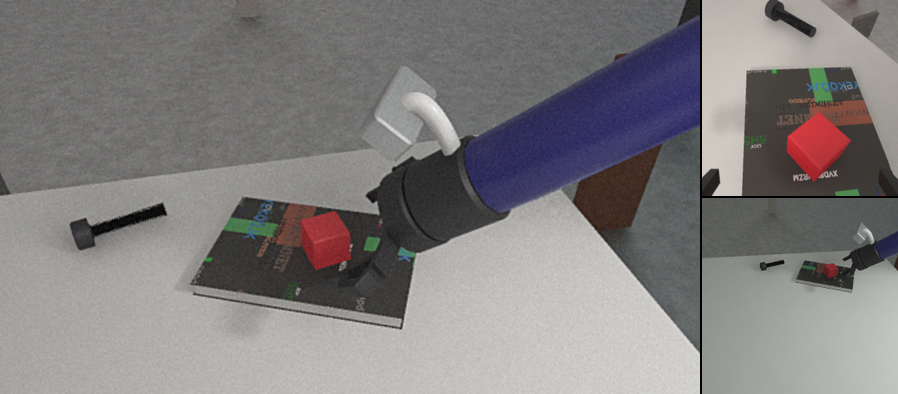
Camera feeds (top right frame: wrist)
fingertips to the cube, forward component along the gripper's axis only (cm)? about 2.6 cm
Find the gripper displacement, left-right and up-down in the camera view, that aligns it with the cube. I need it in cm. right by 1.3 cm, up by 0.9 cm
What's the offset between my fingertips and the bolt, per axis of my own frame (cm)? left by 3.2 cm, up by 14.4 cm, forward by 21.7 cm
